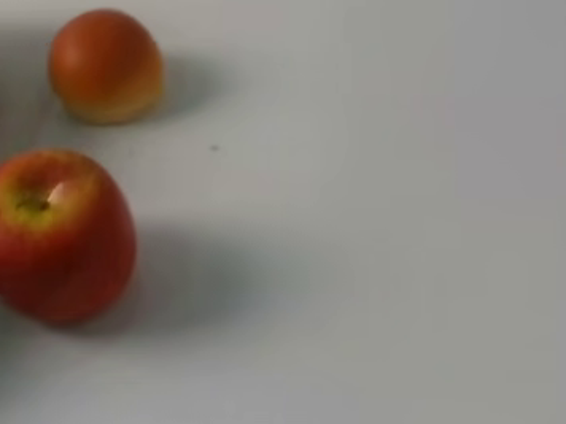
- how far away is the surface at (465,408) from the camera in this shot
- Close to 427 mm.
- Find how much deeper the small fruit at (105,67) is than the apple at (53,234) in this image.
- About 120 mm further away.
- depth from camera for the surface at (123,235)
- 458 mm or so.
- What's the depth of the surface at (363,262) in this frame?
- The camera is 487 mm from the surface at (363,262).
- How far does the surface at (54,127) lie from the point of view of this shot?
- Around 580 mm.
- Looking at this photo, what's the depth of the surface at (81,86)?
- It's 554 mm away.
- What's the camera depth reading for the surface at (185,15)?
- About 639 mm from the camera.
